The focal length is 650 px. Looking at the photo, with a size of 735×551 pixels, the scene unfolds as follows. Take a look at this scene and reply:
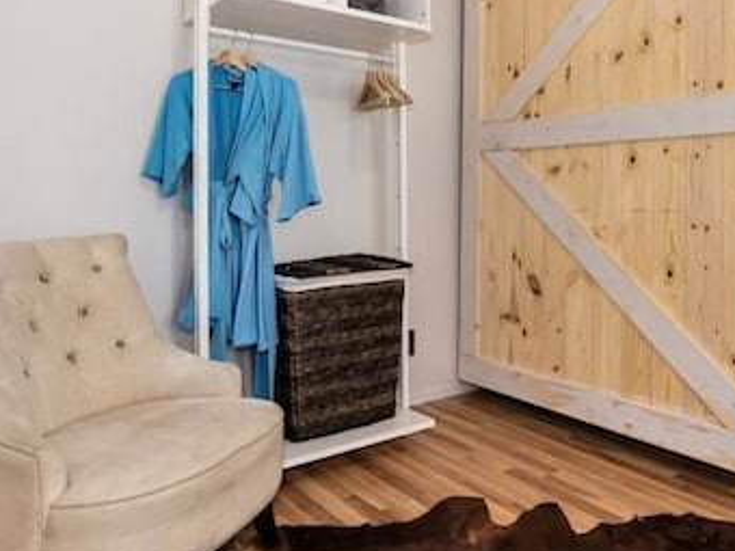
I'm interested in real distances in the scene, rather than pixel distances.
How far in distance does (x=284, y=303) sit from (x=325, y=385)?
0.35 m

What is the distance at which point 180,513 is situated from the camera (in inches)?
61.3

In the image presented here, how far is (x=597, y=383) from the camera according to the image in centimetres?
256

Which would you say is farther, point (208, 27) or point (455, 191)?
point (455, 191)

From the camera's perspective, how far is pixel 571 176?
102 inches

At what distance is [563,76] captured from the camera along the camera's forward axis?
2.59 m

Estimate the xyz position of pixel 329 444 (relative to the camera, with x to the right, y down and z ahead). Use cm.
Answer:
(-12, 60, 246)

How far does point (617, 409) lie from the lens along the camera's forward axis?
2.46 metres

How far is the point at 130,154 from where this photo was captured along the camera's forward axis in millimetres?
2467

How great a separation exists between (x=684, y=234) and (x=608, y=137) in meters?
0.50

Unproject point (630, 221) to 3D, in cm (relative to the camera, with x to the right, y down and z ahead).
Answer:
(102, -21, 236)

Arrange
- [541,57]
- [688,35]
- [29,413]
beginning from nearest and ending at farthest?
[29,413] < [688,35] < [541,57]

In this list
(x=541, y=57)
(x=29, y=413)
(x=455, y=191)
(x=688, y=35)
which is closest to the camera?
(x=29, y=413)

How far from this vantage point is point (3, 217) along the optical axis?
2.29 meters

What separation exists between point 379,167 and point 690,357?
1582mm

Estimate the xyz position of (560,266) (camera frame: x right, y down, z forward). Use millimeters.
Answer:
(835, -37, 2680)

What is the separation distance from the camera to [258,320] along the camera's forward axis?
2378 mm

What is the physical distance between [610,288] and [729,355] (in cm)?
53

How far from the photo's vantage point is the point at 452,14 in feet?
10.3

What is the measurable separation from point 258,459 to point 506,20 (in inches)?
85.9

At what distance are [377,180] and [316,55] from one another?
61 cm

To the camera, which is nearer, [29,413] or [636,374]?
[29,413]
